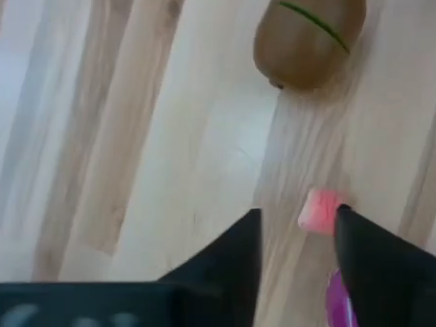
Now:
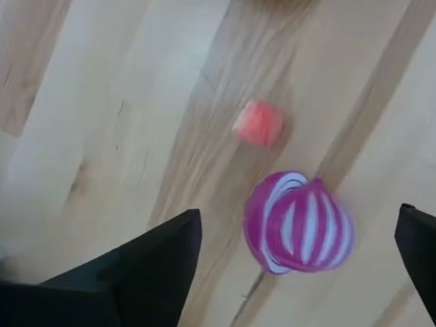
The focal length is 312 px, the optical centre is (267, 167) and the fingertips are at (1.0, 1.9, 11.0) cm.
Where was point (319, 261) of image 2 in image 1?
out of view
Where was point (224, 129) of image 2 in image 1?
[290, 221]
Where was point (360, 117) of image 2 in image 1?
[427, 186]
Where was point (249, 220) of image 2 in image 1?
[333, 315]
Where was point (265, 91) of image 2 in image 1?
[323, 179]
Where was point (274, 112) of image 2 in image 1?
[336, 199]
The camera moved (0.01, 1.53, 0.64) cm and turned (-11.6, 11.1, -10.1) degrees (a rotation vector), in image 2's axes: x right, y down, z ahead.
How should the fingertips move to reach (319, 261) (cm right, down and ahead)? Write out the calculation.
Match in image 1: out of view, so can't triangulate
Estimated depth ≈ 15.0 cm
Right of the camera = (x − centre x) × depth ÷ focal length = (319 − 267) × 15.0 ÷ 312 = 2.5 cm
Down from the camera = (y − centre y) × depth ÷ focal length = (261 − 167) × 15.0 ÷ 312 = 4.5 cm
Offset = (right, down, depth) − fingertips = (2.5, 4.5, 15.0) − (1.0, 1.9, 11.0) = (1.5, 2.6, 4.0) cm
Between the fingers? no
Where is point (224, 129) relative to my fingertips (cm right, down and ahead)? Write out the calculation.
Match in image 1: (290, 221)
Lens distortion: small
Without the rotation = (290, 221) rotated by (11.6, -11.1, 10.1) degrees = (225, 155)
Parallax in y = 155 − 129 = 26 px
Pixels from centre = 155 − 167 = -12 px
Depth = (focal length × move down − pixels from centre × move ahead) ÷ parallax = (312 × 1.53 − (-12) × 0.64) ÷ 26 = (477.36 − (-7.68)) ÷ 26 = 485.04 ÷ 26 = 18.7 cm
Right of the camera = (x − centre x) × depth ÷ focal length = (224 − 267) × 18.7 ÷ 312 = -2.6 cm
Down from the camera = (y − centre y) × depth ÷ focal length = (129 − 167) × 18.7 ÷ 312 = -2.3 cm
Offset = (right, down, depth) − fingertips = (-2.6, -2.3, 18.7) − (1.0, 1.9, 11.0) = (-3.6, -4.2, 7.7) cm
Between the fingers? no
